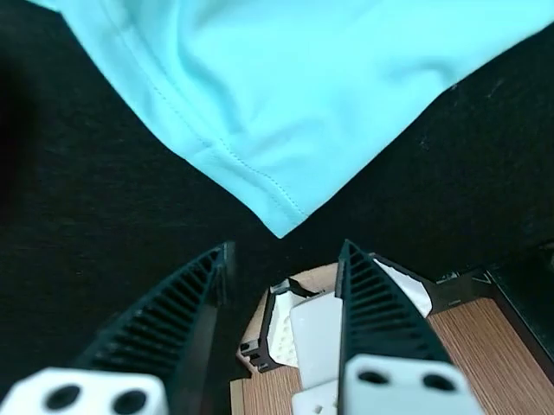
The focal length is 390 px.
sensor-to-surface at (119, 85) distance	7 inches.
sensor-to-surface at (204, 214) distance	8 inches.
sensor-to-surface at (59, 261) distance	8 inches.
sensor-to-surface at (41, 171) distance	7 inches.
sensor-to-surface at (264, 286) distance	10 inches.
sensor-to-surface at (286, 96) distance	7 inches.
